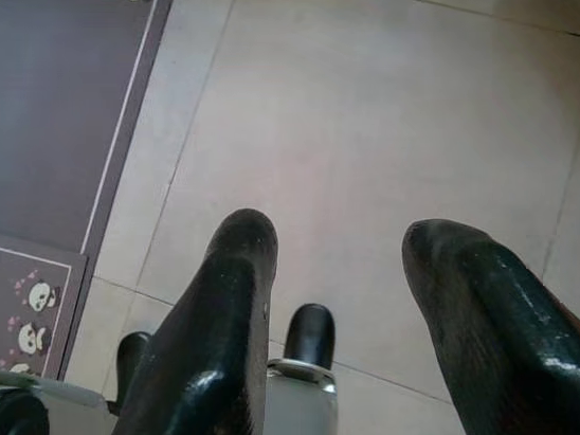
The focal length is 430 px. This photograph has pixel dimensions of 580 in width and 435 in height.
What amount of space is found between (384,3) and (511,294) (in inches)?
28.37

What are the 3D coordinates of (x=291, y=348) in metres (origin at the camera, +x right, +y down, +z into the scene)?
(0.002, 0.187, 0.610)

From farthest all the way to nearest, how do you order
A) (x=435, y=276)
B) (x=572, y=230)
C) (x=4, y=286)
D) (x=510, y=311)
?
(x=4, y=286) → (x=572, y=230) → (x=435, y=276) → (x=510, y=311)

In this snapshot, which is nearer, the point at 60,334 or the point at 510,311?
the point at 510,311

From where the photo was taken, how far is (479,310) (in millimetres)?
65

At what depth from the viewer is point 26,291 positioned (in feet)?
2.285

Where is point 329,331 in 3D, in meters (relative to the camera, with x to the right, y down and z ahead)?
(0.058, 0.168, 0.629)

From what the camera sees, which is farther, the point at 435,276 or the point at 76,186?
the point at 76,186

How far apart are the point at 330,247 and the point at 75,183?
17.10 inches

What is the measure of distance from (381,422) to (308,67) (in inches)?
21.77

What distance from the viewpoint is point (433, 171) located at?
0.649m

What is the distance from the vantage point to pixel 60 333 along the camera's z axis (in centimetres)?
68.5

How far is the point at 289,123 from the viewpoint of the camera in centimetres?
67.8

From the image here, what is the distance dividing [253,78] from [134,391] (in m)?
0.681

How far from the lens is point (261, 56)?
2.272 feet

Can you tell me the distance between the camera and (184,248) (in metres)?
0.682

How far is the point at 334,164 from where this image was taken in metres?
0.664

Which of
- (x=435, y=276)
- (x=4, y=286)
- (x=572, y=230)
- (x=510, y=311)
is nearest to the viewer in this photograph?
(x=510, y=311)

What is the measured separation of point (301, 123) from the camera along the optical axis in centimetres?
67.6

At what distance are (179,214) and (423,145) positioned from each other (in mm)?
398

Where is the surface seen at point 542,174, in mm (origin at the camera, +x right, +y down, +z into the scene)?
(377, -65, 636)

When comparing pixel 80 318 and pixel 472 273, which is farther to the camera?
pixel 80 318

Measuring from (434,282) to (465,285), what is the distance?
13 mm
